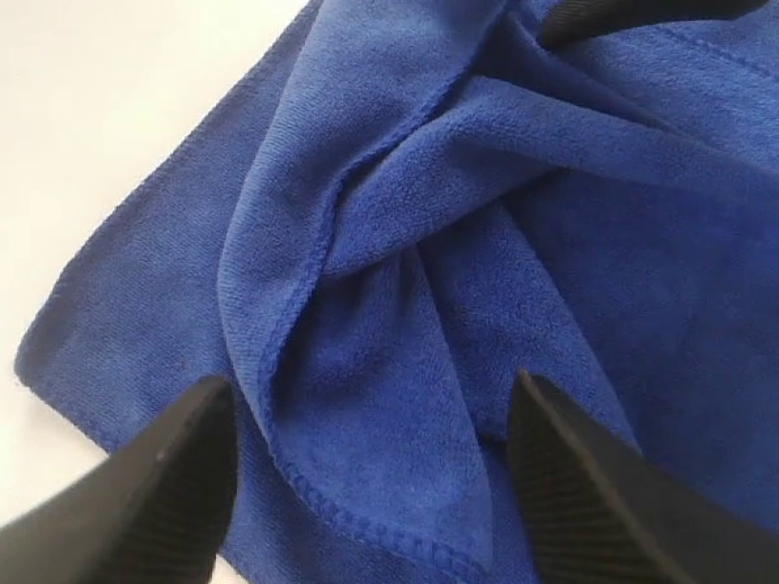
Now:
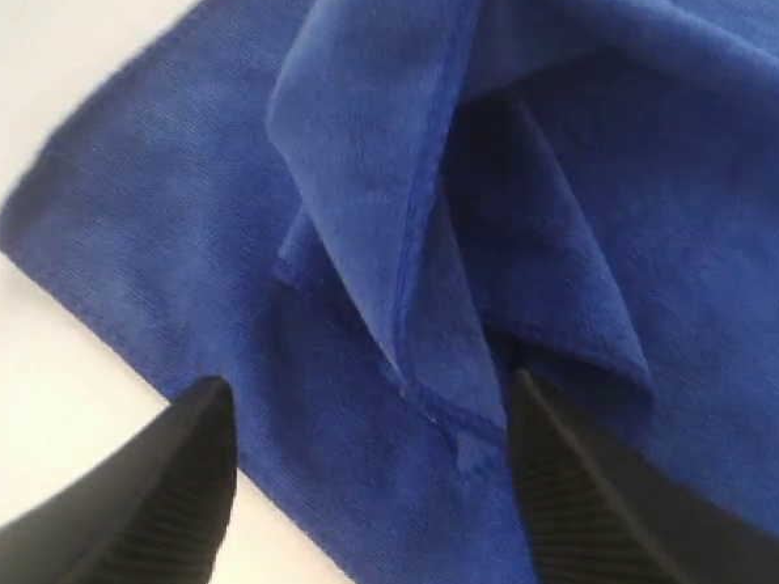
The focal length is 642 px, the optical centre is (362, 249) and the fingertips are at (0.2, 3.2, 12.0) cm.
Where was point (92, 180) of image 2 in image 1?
[105, 308]
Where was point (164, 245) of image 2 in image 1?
[174, 368]
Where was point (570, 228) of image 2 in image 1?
[557, 325]
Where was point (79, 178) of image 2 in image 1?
[93, 308]
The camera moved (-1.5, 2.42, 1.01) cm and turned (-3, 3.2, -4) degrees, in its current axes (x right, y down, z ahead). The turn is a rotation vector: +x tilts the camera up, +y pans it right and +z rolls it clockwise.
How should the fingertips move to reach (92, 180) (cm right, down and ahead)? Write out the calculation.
Same point in image 1: (105, 308)
Lens distortion: small
Without the rotation = (105, 308) rotated by (3, -3.2, 4) degrees = (61, 256)
Parallax in y = 256 - 180 = 76 px
Pixels from centre = 256 - 249 = 7 px
Depth = (focal length * move down - pixels from centre * move ahead) / parallax = (642 * 2.42 - 7 * 1.01) / 76 = (1553.64 - 7.07) / 76 = 1546.57 / 76 = 20.3 cm
Right of the camera = (x - centre x) * depth / focal length = (92 - 362) * 20.3 / 642 = -8.5 cm
Down from the camera = (y - centre y) * depth / focal length = (180 - 249) * 20.3 / 642 = -2.2 cm
From the fingertips = (right, down, depth) - fingertips = (-8.5, -2.2, 20.3) - (0.2, 3.2, 12.0) = (-8.7, -5.4, 8.3) cm
If I closed now, would that point be between the fingertips? no
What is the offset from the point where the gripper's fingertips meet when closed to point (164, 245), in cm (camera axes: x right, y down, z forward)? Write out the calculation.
Same point in image 1: (174, 368)
Lens distortion: small
Without the rotation = (174, 368) rotated by (3, -3.2, 4) degrees = (129, 321)
Parallax in y = 321 - 245 = 76 px
Pixels from centre = 321 - 249 = 72 px
Depth = (focal length * move down - pixels from centre * move ahead) / parallax = (642 * 2.42 - 72 * 1.01) / 76 = (1553.64 - 72.72) / 76 = 1480.92 / 76 = 19.5 cm
Right of the camera = (x - centre x) * depth / focal length = (164 - 362) * 19.5 / 642 = -6.0 cm
Down from the camera = (y - centre y) * depth / focal length = (245 - 249) * 19.5 / 642 = -0.1 cm
From the fingertips = (right, down, depth) - fingertips = (-6.0, -0.1, 19.5) - (0.2, 3.2, 12.0) = (-6.2, -3.3, 7.5) cm
If I closed now, would that point be between the fingertips? no
